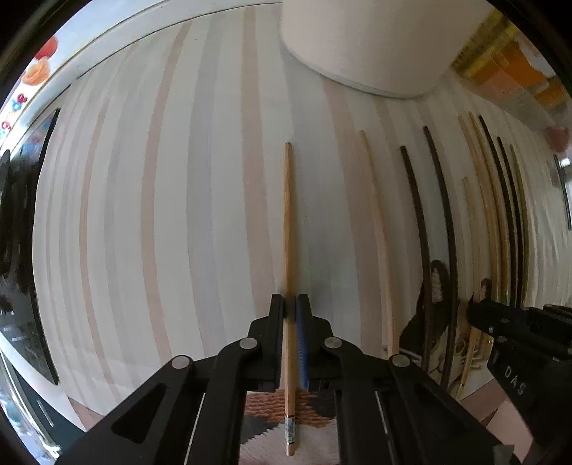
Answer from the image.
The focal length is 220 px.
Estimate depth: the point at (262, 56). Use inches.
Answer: 5.2 inches.
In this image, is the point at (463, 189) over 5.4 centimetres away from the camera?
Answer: Yes.
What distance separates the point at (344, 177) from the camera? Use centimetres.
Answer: 13.0 centimetres.
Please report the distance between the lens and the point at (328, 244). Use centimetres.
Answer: 12.7 centimetres.
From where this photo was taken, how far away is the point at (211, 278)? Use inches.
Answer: 4.9 inches.
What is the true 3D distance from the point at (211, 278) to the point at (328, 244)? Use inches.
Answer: 2.8 inches.
